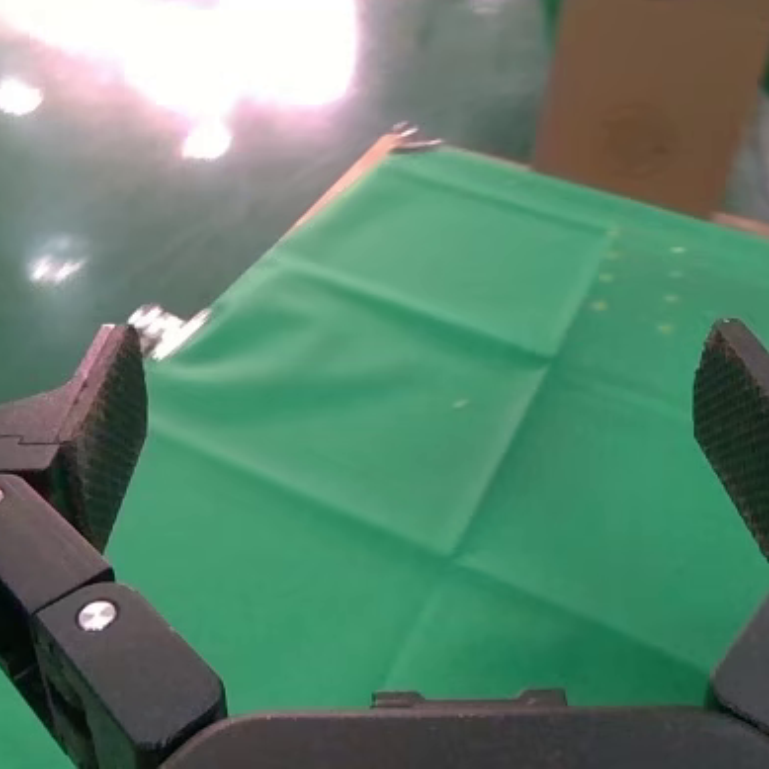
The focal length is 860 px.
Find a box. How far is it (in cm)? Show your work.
Pixel: (661, 56)
Endpoints: (560, 21), (761, 78)
Span in pixels = √((761 - 560)² + (78 - 21)²) = 209 px
Physical span ≈ 36.7 cm
Distance from the camera = focal length × physical span / span in pixels = 860 × 36.7 / 209 = 151.0 cm
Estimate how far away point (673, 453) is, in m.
0.745
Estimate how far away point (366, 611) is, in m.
0.603
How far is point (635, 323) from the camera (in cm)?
88.4
